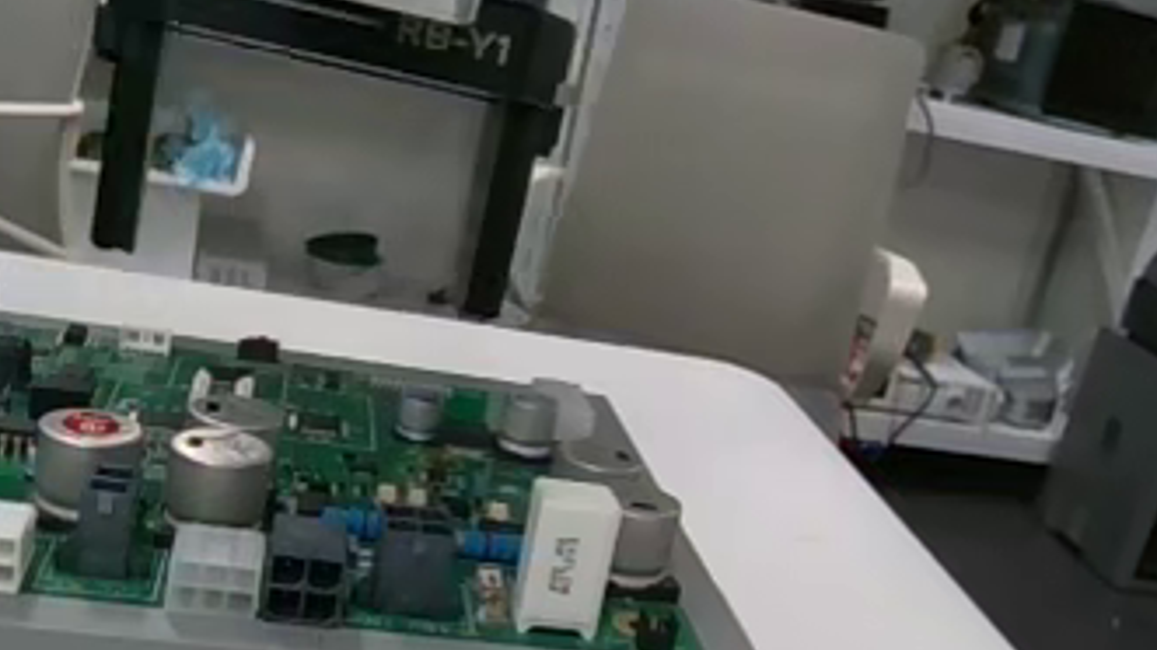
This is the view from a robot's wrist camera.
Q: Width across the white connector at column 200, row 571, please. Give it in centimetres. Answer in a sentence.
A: The white connector at column 200, row 571 has a width of 1.5 centimetres.
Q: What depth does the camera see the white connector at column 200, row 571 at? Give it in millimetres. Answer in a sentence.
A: The white connector at column 200, row 571 has a depth from the camera of 221 millimetres.
